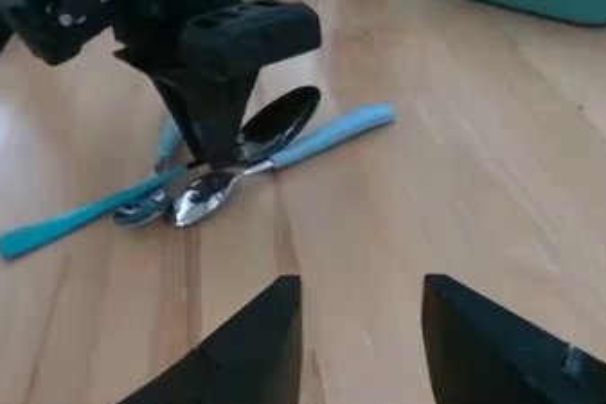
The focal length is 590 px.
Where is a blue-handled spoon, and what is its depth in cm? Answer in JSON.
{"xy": [204, 196], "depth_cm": 31.6}
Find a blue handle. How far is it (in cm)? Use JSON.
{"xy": [371, 115], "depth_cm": 35.7}
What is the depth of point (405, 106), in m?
0.376
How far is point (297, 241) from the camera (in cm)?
29.2
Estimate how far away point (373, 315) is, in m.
0.250
